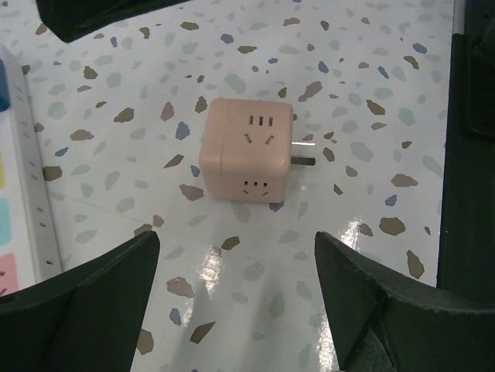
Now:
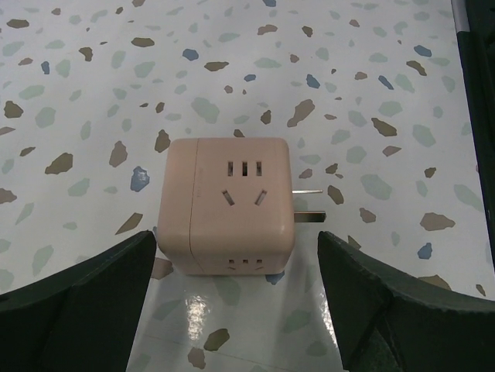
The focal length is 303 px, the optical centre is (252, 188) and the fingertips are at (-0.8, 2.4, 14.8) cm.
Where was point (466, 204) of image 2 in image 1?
[430, 170]
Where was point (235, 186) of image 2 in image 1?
[253, 131]
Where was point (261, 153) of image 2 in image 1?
[273, 112]
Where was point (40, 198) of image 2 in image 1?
[110, 138]
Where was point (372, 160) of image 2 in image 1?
[361, 131]
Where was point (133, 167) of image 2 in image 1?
[178, 122]
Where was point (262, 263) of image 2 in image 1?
[267, 187]
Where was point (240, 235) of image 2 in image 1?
[254, 162]
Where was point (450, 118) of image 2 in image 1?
[431, 105]
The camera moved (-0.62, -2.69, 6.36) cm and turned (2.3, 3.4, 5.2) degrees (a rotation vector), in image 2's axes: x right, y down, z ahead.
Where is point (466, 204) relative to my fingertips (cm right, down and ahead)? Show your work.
Same point in image 1: (430, 170)
Lens distortion: small
With the camera's turn undone = (430, 170) rotated by (-2.3, -3.4, -5.2) degrees = (404, 168)
Disparity in x = 404 - 466 = -62 px
Pixels from centre = 404 - 252 = 152 px
Depth = (focal length * move right - pixels from centre * move ahead) / disparity = (303 * (-0.62) - 152 * 6.36) / (-62) = (-187.86 - 966.72) / (-62) = -1154.58 / (-62) = 18.6 cm
Right of the camera: about 13.3 cm
Down from the camera: about 1.0 cm
From the fingertips = (right, down, depth) - fingertips = (13.3, 1.0, 18.6) - (-0.8, 2.4, 14.8) = (14.1, -1.4, 3.8) cm
Would the fingertips close on that exact spot? no
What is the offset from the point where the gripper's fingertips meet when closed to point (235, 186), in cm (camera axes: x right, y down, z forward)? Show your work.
Same point in image 1: (253, 131)
Lens distortion: small
With the camera's turn undone = (253, 131) rotated by (-2.3, -3.4, -5.2) degrees = (230, 144)
Disparity in y = 144 - 186 = -42 px
Pixels from centre = 144 - 188 = -44 px
Depth = (focal length * move down - pixels from centre * move ahead) / disparity = (303 * (-2.69) - (-44) * 6.36) / (-42) = (-815.07 - (-279.84)) / (-42) = -535.23 / (-42) = 12.7 cm
Right of the camera = (x - centre x) * depth / focal length = (235 - 252) * 12.7 / 303 = -0.7 cm
Down from the camera = (y - centre y) * depth / focal length = (186 - 188) * 12.7 / 303 = -0.1 cm
From the fingertips = (right, down, depth) - fingertips = (-0.7, -0.1, 12.7) - (-0.8, 2.4, 14.8) = (0.1, -2.5, -2.1) cm
Would the fingertips close on that exact spot? no
